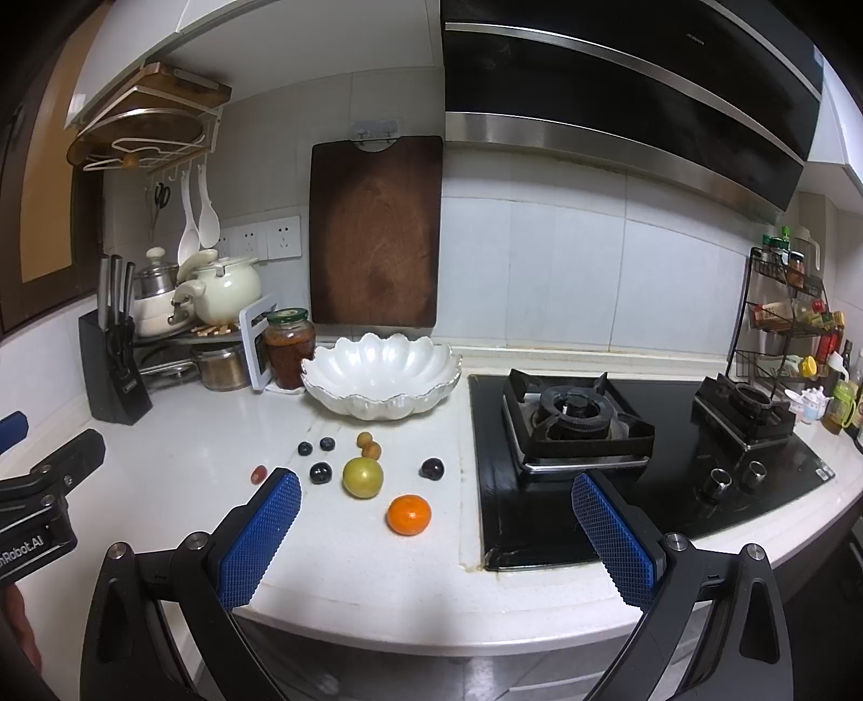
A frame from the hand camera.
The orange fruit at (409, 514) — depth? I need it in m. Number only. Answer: 0.314
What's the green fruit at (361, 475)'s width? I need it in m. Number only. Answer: 0.047
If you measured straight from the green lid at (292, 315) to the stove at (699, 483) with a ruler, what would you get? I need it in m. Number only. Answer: 0.743
